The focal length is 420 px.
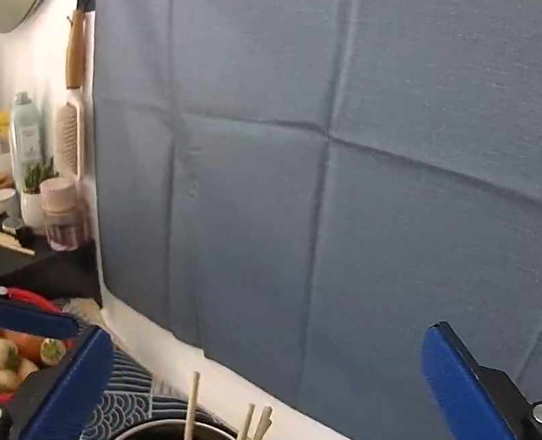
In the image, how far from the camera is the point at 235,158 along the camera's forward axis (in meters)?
0.390

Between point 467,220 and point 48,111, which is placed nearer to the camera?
point 467,220

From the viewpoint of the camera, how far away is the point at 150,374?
0.474m

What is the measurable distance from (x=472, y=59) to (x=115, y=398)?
0.479 metres

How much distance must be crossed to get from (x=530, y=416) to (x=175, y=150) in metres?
0.423

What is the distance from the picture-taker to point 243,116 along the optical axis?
37.2 cm

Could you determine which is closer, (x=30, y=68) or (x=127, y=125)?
(x=127, y=125)

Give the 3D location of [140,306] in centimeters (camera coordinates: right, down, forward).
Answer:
(-19.0, 12.6, 57.7)

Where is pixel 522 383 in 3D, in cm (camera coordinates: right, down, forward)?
(20.0, 13.1, 26.9)

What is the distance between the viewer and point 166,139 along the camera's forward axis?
44.7 cm

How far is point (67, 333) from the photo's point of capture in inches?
8.21

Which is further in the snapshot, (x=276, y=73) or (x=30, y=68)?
(x=30, y=68)

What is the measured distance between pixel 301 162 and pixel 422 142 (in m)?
0.107

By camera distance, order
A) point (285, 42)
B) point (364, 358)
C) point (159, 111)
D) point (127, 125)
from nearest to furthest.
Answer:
point (285, 42), point (364, 358), point (159, 111), point (127, 125)

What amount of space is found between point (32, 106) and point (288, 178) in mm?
519

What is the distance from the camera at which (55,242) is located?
1.913ft

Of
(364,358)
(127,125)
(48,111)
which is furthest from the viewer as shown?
(48,111)

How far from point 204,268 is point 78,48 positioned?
35.6cm

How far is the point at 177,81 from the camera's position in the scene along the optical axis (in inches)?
16.23

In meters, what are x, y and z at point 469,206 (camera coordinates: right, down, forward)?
(0.140, -0.009, 0.270)

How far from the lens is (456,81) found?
0.834 feet

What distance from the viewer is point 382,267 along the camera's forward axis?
32.5 centimetres

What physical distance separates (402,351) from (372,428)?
0.108 metres
